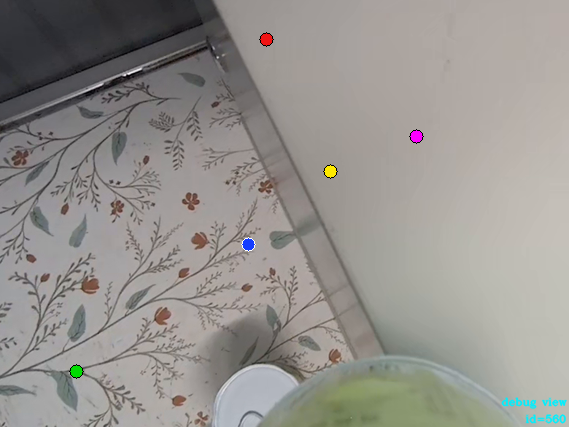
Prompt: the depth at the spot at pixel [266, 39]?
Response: About 15.1 centimetres.

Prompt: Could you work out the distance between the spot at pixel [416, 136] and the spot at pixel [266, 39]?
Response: About 5.2 centimetres.

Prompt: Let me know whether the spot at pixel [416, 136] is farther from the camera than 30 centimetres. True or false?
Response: False.

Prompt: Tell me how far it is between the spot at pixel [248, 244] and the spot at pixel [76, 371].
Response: About 18.4 centimetres.

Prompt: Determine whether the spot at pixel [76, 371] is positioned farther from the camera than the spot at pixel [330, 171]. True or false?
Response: True.

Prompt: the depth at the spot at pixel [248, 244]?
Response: About 50.1 centimetres.

